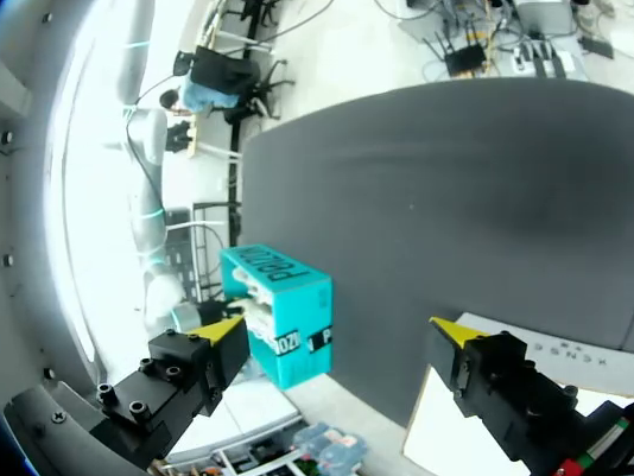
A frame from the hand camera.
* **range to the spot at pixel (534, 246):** 0.8 feet.
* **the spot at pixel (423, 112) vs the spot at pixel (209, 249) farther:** The spot at pixel (209, 249).
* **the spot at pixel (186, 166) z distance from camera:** 9.1 feet.
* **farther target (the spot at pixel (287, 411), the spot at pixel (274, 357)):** The spot at pixel (287, 411).
